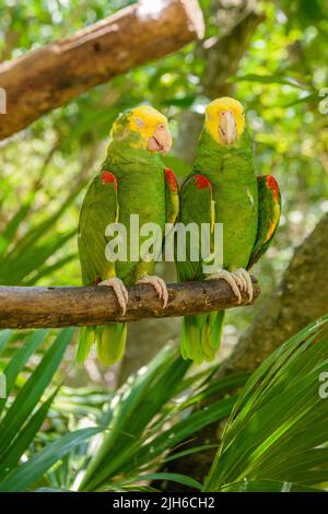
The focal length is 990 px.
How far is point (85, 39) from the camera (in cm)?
103.3
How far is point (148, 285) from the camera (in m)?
1.284
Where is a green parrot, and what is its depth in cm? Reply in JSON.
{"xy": [227, 207], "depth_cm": 133.9}
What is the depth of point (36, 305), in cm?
120.3
